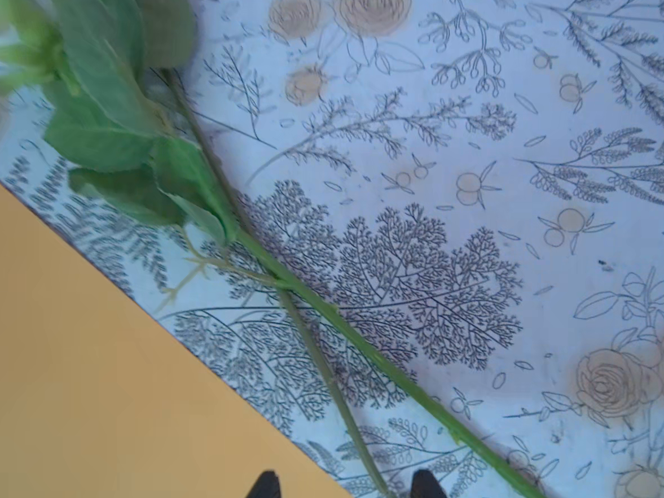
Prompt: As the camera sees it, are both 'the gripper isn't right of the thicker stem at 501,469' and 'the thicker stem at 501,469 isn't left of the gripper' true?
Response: yes

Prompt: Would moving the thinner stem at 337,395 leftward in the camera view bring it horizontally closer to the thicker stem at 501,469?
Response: no

